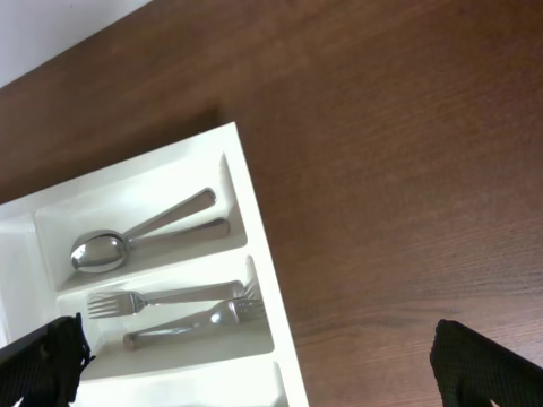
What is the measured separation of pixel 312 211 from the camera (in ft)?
1.244

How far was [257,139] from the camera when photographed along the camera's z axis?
393 millimetres

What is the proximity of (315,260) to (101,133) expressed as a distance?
30.0 centimetres

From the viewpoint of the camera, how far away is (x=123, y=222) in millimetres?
429

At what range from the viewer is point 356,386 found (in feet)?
1.211

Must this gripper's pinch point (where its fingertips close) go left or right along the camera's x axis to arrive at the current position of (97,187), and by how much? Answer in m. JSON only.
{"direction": "left", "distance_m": 0.182}

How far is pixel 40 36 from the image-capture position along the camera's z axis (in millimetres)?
420

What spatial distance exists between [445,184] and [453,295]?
0.103 metres

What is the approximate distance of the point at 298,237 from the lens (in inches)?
15.08

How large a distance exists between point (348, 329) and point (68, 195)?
1.088 feet

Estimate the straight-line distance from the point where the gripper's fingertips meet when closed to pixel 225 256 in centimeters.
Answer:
26.6

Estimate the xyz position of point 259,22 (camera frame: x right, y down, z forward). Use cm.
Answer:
(-1.3, -19.5, 39.2)

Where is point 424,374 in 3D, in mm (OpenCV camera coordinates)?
(145, 163, 354)

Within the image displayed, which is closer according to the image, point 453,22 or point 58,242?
point 453,22

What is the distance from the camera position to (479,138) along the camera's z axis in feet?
1.118

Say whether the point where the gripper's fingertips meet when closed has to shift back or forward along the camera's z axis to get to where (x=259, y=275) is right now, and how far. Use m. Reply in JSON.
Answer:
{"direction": "forward", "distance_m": 0.242}

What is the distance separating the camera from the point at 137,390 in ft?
1.408

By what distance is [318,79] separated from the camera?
377 millimetres

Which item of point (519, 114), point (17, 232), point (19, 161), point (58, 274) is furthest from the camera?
point (19, 161)

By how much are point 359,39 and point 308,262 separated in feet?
0.756

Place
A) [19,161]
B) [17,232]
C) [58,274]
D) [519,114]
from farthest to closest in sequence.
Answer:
[19,161]
[17,232]
[58,274]
[519,114]

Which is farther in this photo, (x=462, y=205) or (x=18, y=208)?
(x=18, y=208)

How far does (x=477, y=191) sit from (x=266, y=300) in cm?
21.7

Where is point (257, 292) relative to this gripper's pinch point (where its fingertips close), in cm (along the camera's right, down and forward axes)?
(-1.1, 6.0, 29.4)

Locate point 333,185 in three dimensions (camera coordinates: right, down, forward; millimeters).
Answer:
(62, -18, 374)

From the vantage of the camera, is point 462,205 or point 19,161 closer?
point 462,205

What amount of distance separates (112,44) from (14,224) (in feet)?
0.819
